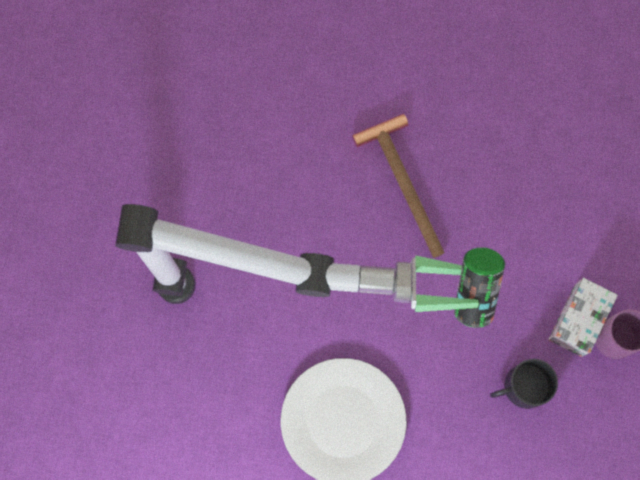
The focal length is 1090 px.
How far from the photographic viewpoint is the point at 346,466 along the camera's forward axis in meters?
2.014

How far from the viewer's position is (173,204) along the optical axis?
7.007ft

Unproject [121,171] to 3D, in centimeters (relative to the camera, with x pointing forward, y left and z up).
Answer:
(215.1, 39.2, 13.5)

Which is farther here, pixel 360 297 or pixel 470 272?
pixel 360 297

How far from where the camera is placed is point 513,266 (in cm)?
210.4

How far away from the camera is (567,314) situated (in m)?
2.007

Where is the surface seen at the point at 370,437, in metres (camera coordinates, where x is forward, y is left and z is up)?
(2.031, -0.094, -0.368)

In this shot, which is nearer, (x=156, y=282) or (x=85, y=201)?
(x=156, y=282)

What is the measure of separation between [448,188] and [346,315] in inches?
12.69

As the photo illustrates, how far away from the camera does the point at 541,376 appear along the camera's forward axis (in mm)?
2053

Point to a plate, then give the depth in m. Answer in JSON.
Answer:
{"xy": [343, 421], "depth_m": 2.037}

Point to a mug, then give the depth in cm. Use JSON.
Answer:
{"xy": [529, 384], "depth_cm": 205.0}

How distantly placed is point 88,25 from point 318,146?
21.09 inches

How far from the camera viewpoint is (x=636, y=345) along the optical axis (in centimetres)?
203.9

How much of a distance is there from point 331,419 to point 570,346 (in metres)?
0.466

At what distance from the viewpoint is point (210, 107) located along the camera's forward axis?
7.149ft

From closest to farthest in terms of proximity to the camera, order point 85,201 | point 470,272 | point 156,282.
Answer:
point 470,272 → point 156,282 → point 85,201

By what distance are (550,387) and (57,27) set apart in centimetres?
121.1

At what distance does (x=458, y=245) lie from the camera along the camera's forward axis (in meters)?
2.114
